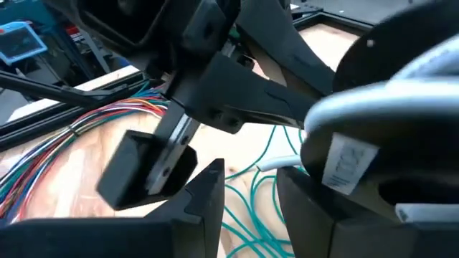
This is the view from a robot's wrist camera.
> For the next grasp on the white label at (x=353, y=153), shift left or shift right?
right
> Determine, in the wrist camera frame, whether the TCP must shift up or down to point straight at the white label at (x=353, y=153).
up
